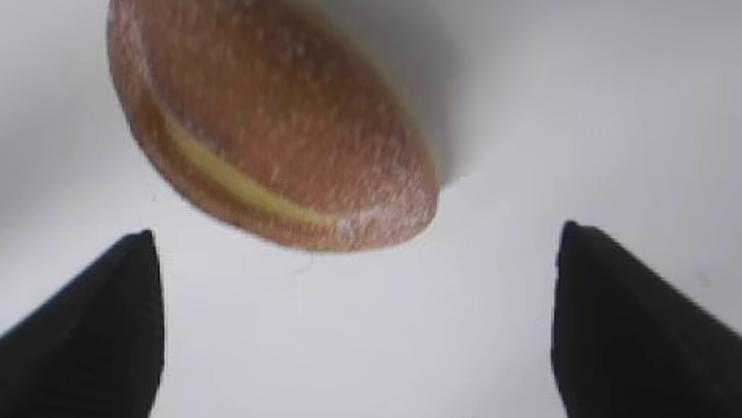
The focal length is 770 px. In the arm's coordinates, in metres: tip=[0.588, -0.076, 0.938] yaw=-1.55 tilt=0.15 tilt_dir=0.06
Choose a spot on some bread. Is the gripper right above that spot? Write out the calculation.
Bread: at (266, 105)
Where the gripper would land: (352, 146)
Error right in the picture ≈ -0.021 m
Error up in the picture ≈ 0.011 m
Picture right, in the arm's axes = (cos(yaw), sin(yaw)) = (cos(-1.55), sin(-1.55)) = (0.021, -1.000)
Picture up, in the arm's axes = (-sin(yaw), cos(yaw)) = (1.000, 0.021)
Move = error right × picture right + error up × picture up = -0.021 × (0.021, -1.000) + 0.011 × (1.000, 0.021) = (0.011, 0.021) m
Target = tip + move = (0.588, -0.076) + (0.011, 0.021) = (0.599, -0.055) m
Distance to move = √(0.011² + 0.021²) = 0.024 m
Lined up (within 0.02 m)? 0.024 ≥ 0.02, so no
